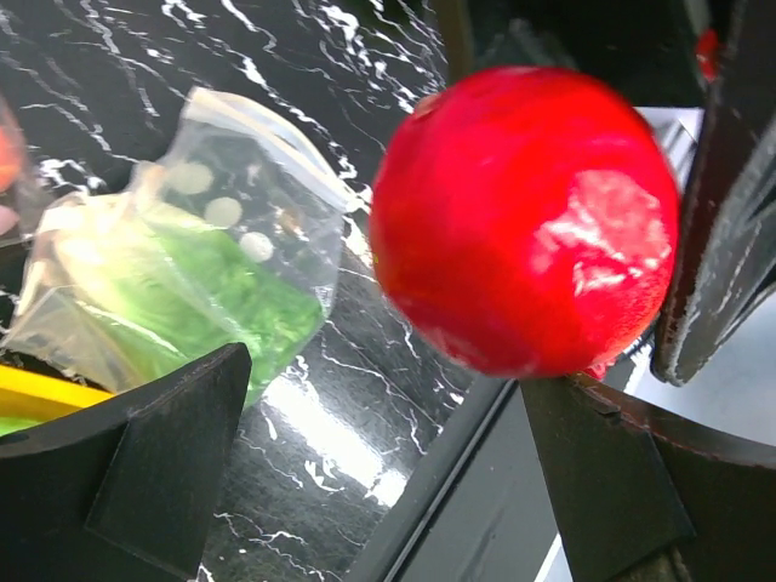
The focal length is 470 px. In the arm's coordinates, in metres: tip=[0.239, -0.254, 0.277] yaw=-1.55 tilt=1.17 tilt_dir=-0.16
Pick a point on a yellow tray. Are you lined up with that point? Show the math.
Yellow tray: pixel (33, 397)
Spot straight below the gripper: (383, 356)
Error right in the picture: about -0.139 m
Error up in the picture: about -0.008 m
Picture right, in the arm's axes = (cos(yaw), sin(yaw)) = (cos(-1.55), sin(-1.55)) = (0.021, -1.000)
Picture up, in the arm's axes = (-sin(yaw), cos(yaw)) = (1.000, 0.021)
Move = error right * picture right + error up * picture up = -0.139 * (0.021, -1.000) + (-0.008) * (1.000, 0.021) = (-0.011, 0.139) m
Goal = tip + move = (0.239, -0.254) + (-0.011, 0.139) = (0.228, -0.115) m
Length of the move = sqrt((-0.011)^2 + 0.139^2) = 0.139 m
Lined up (within 0.02 m)? 0.139 >= 0.02, so no
